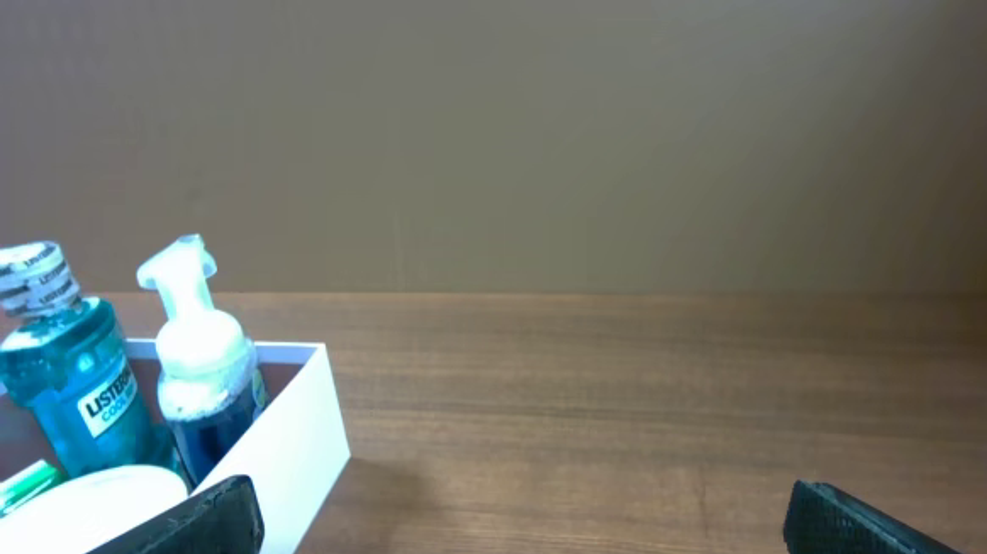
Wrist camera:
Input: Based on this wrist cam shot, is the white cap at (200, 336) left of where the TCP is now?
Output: Yes
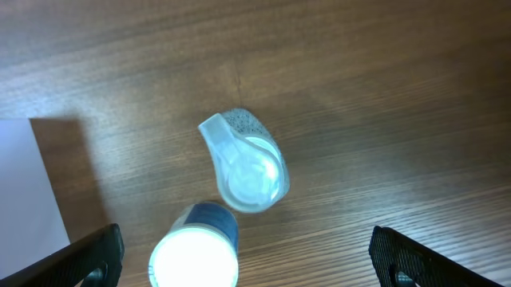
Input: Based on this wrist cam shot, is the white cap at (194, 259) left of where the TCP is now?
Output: Yes
